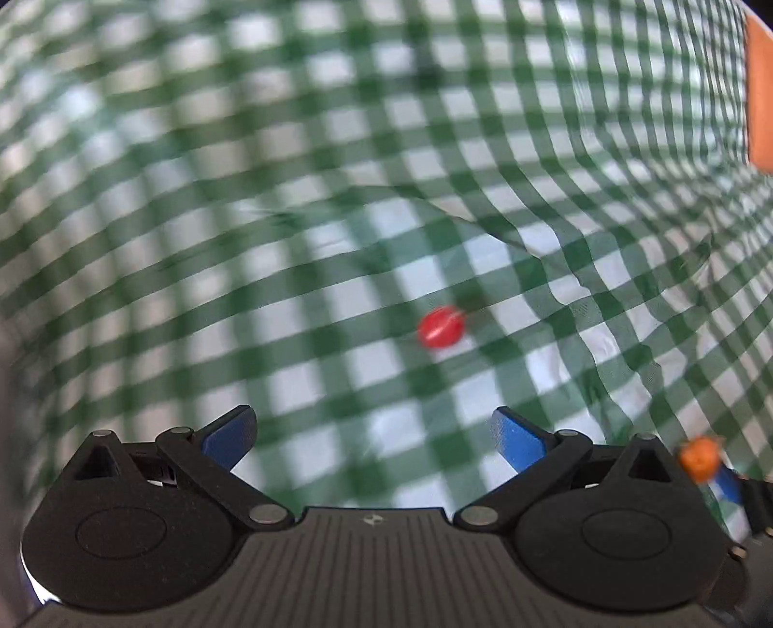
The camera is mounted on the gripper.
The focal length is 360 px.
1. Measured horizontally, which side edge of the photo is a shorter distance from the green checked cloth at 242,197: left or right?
Left.
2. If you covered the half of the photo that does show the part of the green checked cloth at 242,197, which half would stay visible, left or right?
Right.
